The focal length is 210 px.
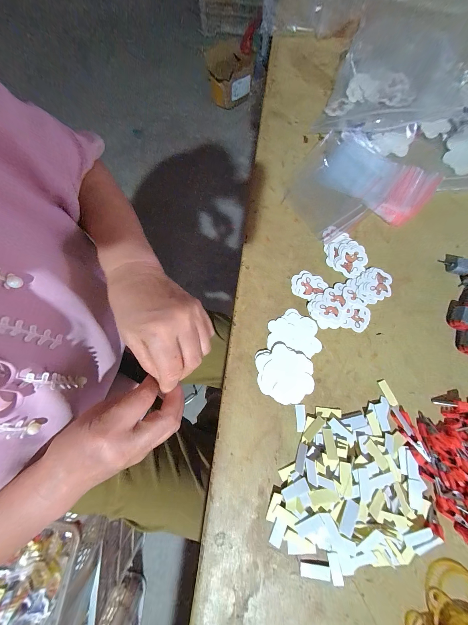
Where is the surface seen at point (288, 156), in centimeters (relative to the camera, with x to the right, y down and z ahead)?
(8.3, -23.8, 32.2)

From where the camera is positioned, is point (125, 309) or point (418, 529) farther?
point (418, 529)

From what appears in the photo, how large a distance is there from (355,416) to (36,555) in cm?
84.0

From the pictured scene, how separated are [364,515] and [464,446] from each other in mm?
132

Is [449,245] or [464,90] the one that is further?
[464,90]

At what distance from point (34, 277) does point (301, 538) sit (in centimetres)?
35.1

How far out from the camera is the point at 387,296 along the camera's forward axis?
10.57 inches

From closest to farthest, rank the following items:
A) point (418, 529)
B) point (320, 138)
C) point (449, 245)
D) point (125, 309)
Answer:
point (125, 309) → point (418, 529) → point (449, 245) → point (320, 138)

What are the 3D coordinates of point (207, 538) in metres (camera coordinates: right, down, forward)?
(-0.026, 0.228, 0.212)

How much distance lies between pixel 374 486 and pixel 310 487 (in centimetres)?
6.0

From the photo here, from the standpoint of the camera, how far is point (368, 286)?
270 millimetres

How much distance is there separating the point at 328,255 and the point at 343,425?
20.6 cm

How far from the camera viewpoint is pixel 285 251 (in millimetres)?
286

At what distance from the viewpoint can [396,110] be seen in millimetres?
330

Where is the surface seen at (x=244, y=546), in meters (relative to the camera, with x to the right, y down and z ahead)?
(0.011, 0.233, 0.210)

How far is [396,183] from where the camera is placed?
0.959 feet

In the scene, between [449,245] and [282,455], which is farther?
[449,245]

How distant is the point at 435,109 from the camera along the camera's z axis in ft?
1.105

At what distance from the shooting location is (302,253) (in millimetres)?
285

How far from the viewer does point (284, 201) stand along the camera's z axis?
303 millimetres

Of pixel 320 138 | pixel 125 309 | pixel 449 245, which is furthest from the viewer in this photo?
pixel 320 138

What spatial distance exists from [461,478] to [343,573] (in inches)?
5.88

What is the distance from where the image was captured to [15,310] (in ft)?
0.591
